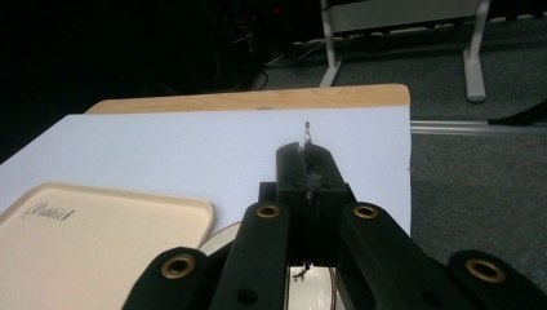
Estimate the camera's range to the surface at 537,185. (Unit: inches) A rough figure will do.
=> Approx. 36 in.
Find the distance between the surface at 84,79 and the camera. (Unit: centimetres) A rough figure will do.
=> Approx. 126 cm.
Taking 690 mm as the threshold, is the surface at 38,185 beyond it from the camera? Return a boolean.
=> False
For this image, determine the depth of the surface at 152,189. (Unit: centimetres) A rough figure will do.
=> Approx. 41 cm.
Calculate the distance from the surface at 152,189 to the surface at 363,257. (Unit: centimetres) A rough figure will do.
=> Approx. 40 cm.
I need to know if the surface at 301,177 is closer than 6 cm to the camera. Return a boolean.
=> False
